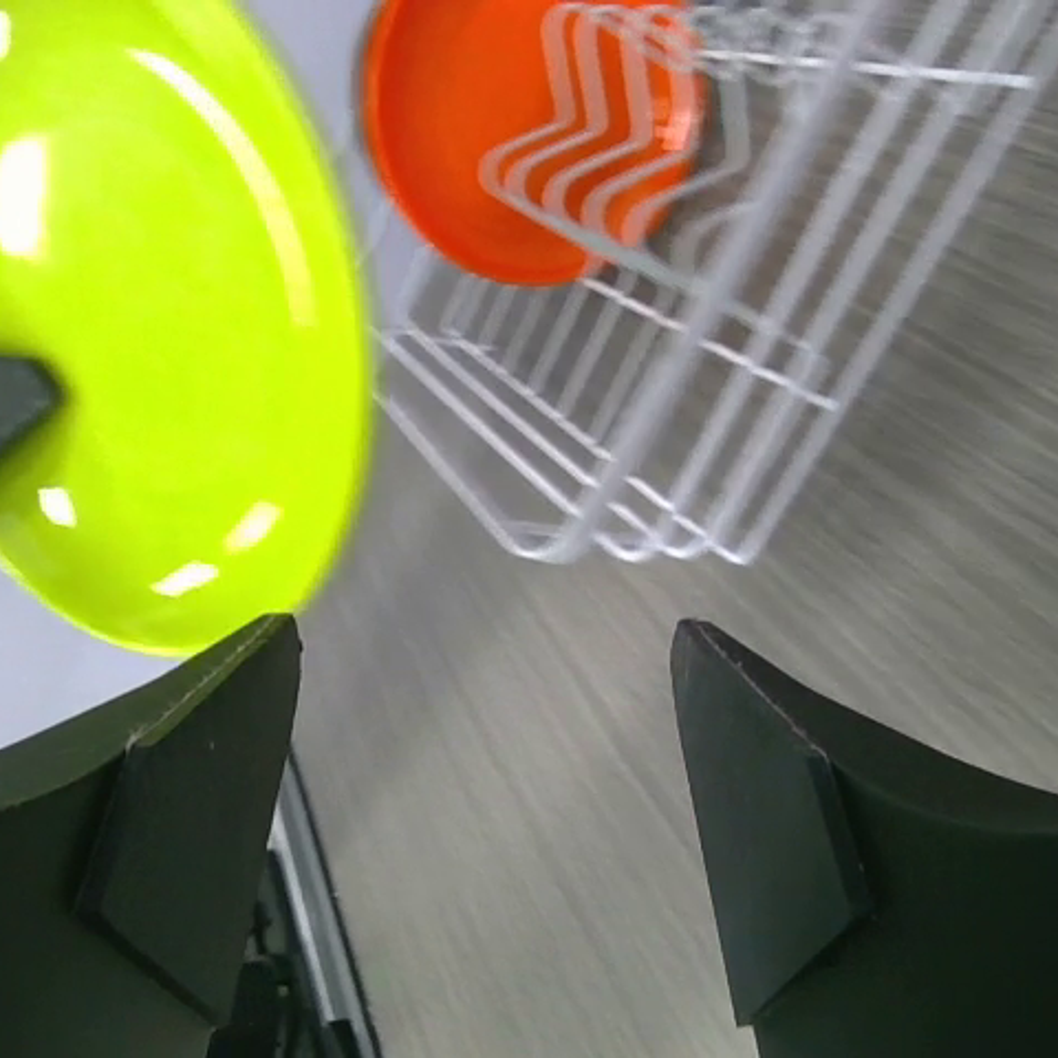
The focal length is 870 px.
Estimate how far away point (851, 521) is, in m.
0.29
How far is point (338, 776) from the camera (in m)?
0.54
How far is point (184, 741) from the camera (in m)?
0.10
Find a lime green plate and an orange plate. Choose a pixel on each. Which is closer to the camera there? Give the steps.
Lime green plate: at (102, 311), depth: about 19.2 cm
Orange plate: at (519, 122), depth: about 37.5 cm
Comparison: 19.2 < 37.5
Closer: lime green plate
